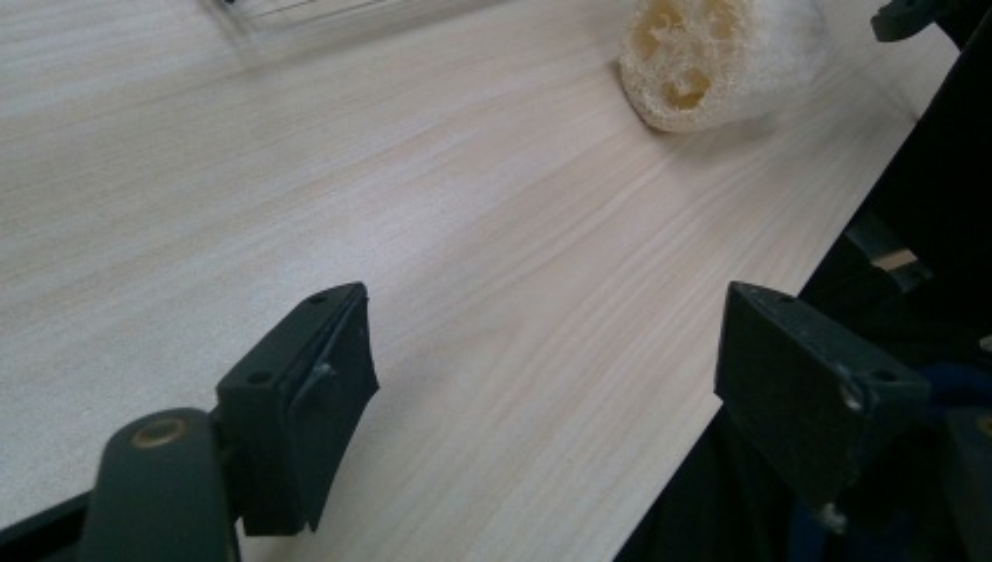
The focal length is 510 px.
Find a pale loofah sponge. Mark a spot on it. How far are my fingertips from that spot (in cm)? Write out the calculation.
Where the fingertips would meet: pixel (539, 315), depth ≈ 11.4 cm
Pale loofah sponge: pixel (717, 55), depth ≈ 20.9 cm
Ahead = object depth − fingertip depth = 20.9 − 11.4 = 9.5 cm
Right of the fingertips ≈ 8.2 cm
Down from the fingertips ≈ -10.1 cm
Straight-line distance = √(ahead² + right² + down²) = √(9.5² + 8.2² + (-10.1)²) = 16.1 cm
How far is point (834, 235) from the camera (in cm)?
26.3
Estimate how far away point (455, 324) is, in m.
0.161
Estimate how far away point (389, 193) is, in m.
0.170
